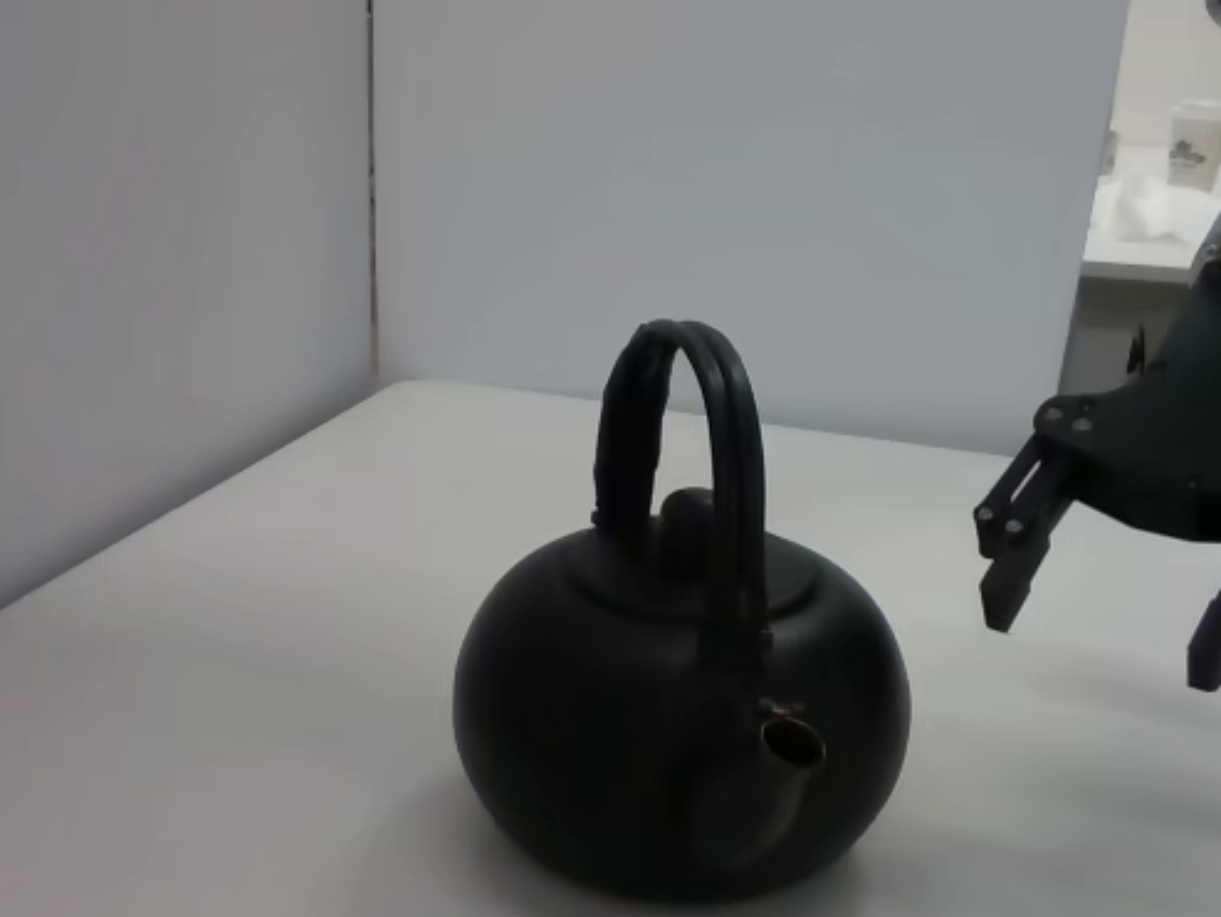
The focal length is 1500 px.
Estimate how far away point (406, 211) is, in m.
0.87
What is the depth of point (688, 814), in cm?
39.3
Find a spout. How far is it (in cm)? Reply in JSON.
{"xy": [747, 802], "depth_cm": 37.5}
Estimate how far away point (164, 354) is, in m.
0.68
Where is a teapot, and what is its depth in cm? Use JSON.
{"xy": [683, 693], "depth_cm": 39.3}
